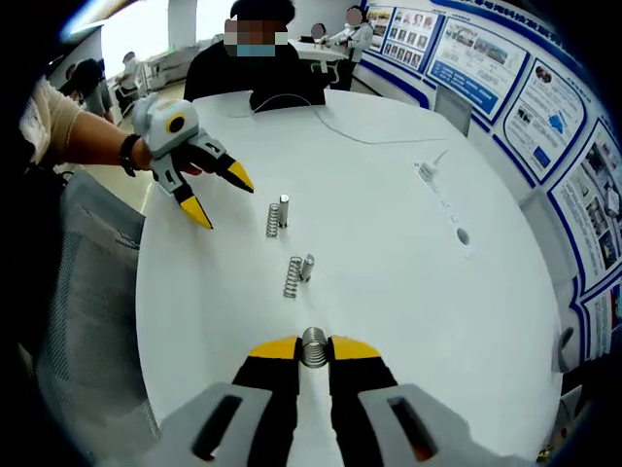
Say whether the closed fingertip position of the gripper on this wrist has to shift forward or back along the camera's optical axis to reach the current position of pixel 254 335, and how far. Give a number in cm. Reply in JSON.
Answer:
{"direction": "forward", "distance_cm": 9.1}

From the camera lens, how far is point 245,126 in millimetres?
423

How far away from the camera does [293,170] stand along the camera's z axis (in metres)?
0.359

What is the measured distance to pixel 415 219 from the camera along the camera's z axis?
0.348m

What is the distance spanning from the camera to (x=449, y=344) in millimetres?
238

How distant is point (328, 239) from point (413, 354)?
8.19 inches

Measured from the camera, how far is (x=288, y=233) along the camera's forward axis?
0.291m

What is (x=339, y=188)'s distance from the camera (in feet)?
1.160

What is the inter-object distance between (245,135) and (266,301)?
365 mm

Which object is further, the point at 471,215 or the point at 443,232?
the point at 471,215

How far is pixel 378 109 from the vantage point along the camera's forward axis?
1.969 ft

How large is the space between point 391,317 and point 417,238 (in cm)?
15.1

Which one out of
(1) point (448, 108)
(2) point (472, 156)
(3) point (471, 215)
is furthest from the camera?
(1) point (448, 108)

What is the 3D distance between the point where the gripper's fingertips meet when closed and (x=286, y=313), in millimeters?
120

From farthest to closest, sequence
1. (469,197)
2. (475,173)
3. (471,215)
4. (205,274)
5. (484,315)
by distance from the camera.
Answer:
1. (475,173)
2. (469,197)
3. (471,215)
4. (484,315)
5. (205,274)

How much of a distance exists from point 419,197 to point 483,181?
41.3 centimetres

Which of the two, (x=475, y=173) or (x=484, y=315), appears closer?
(x=484, y=315)

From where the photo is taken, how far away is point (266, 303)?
0.239m

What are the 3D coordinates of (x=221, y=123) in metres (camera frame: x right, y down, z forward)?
(-0.242, -0.303, 0.426)

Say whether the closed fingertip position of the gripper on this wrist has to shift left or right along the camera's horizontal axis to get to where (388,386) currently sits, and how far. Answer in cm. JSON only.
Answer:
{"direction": "right", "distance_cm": 2.2}

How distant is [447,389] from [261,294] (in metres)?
0.314

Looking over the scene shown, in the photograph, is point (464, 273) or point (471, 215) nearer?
point (464, 273)

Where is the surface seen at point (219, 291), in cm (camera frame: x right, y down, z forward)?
(-12.1, 6.4, 23.4)

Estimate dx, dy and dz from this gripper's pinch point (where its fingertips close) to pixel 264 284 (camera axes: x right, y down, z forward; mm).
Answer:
(-67, -7, 124)

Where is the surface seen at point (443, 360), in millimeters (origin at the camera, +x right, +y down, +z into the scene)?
(193, 180, 225)

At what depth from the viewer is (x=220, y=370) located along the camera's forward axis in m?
0.186

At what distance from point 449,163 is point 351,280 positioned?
1.702ft
